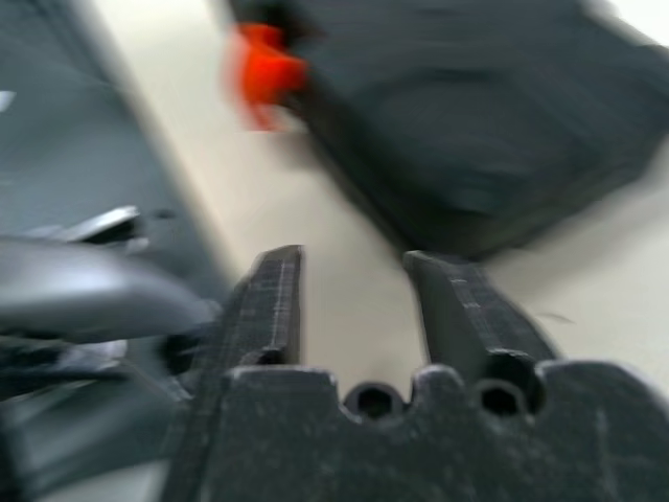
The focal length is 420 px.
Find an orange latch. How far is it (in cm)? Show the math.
Location: (273, 73)
Edges: (241, 76), (305, 76)
Size in the image = 305 - 241 = 64 px
Physical size ≈ 2.7 cm
Distance from the camera = focal length × physical size / size in the image = 420 × 2.7 / 64 = 17.7 cm
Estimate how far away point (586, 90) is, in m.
0.150
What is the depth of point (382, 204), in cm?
16.9
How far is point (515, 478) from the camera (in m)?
0.049
